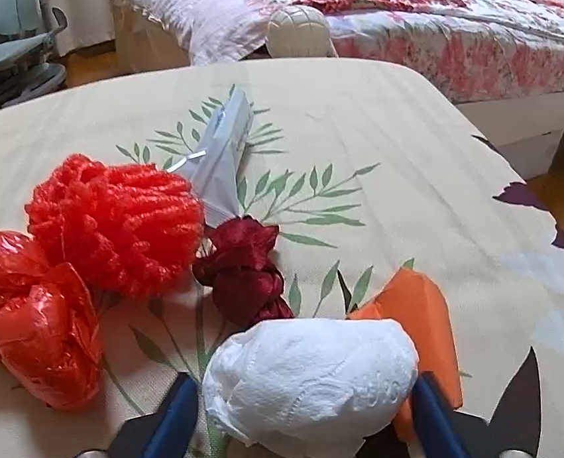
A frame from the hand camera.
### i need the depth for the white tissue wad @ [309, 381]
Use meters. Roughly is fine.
0.09 m

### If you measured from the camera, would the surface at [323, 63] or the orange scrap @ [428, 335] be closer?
The orange scrap @ [428, 335]

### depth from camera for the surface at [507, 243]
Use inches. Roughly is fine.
7 in

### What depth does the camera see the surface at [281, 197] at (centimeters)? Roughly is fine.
21 cm

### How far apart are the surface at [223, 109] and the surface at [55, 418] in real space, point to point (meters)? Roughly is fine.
0.17 m

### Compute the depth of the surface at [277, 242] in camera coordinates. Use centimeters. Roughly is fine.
18 cm

